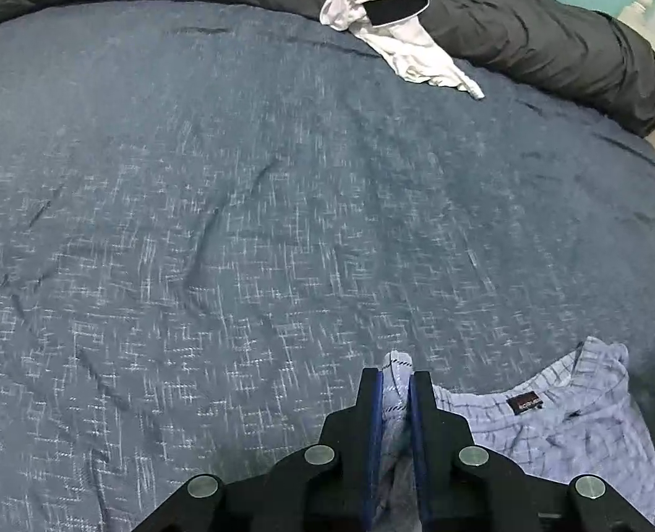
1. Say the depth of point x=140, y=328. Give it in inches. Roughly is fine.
8 inches
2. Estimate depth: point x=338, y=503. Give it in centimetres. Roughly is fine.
6 centimetres
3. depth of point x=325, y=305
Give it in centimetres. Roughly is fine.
26 centimetres
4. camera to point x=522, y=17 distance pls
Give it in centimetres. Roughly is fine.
64 centimetres
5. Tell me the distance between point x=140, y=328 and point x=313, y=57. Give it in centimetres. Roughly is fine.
45 centimetres
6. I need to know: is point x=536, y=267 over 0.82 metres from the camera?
No
